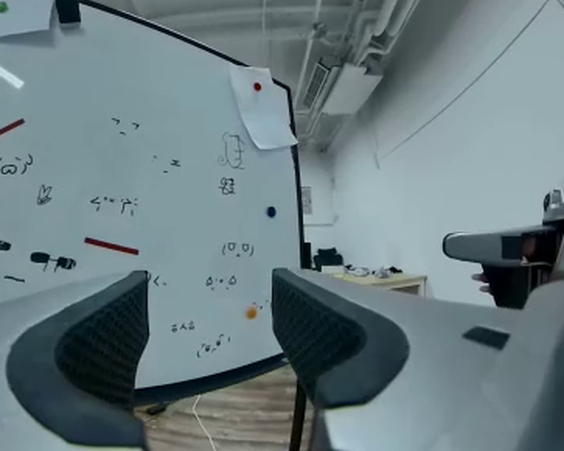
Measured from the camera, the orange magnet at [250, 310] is 60.5 cm away.
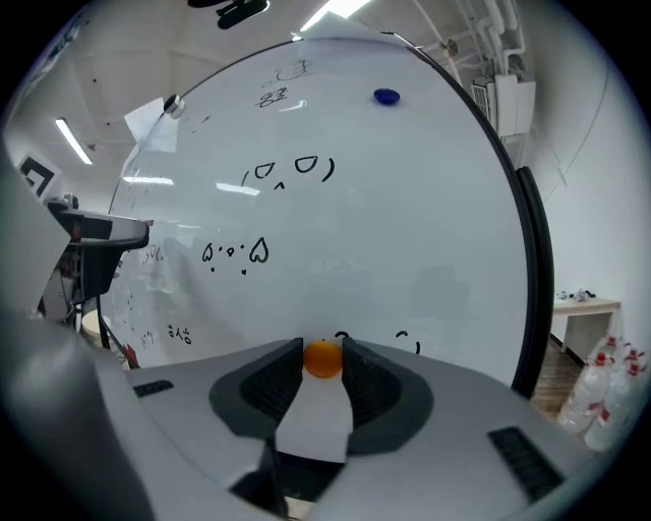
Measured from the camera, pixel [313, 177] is 11.9 cm away.
